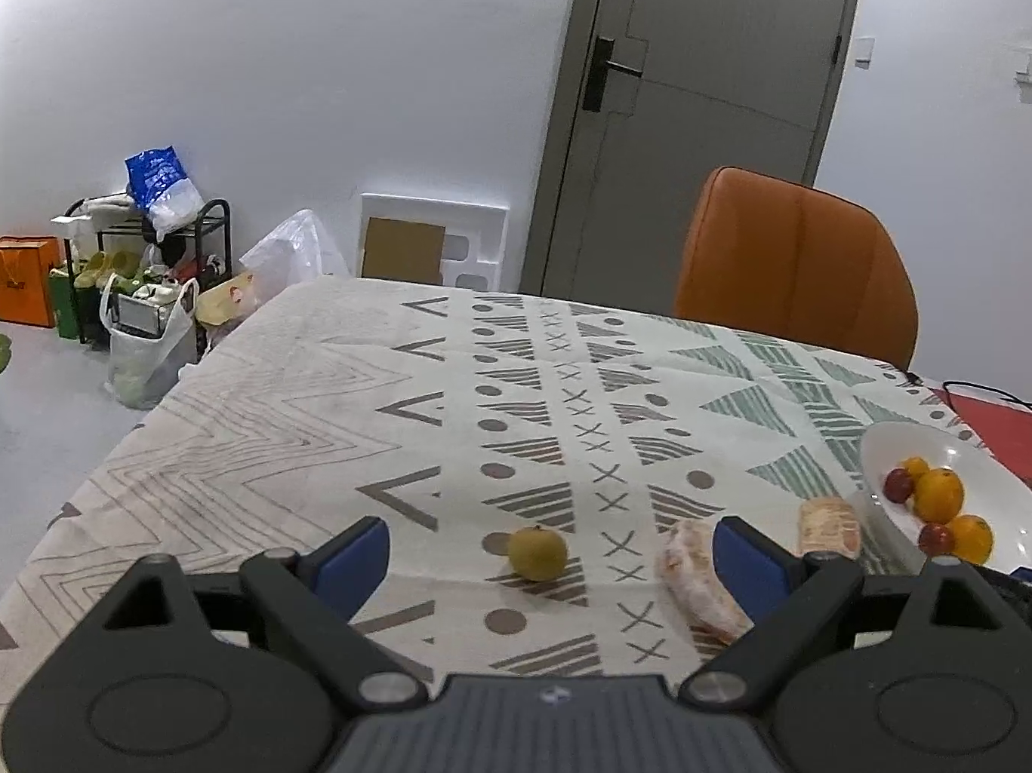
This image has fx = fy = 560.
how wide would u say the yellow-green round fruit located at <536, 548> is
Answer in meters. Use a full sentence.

Width-wise, the yellow-green round fruit located at <536, 548> comes in at 0.027 m.

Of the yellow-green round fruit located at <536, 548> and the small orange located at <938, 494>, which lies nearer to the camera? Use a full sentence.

Between the yellow-green round fruit located at <536, 548> and the small orange located at <938, 494>, the one closer to the camera is the yellow-green round fruit.

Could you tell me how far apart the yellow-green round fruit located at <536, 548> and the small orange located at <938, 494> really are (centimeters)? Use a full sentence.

distance from the yellow-green round fruit located at <536, 548> to the small orange located at <938, 494> is roughly 28.8 cm

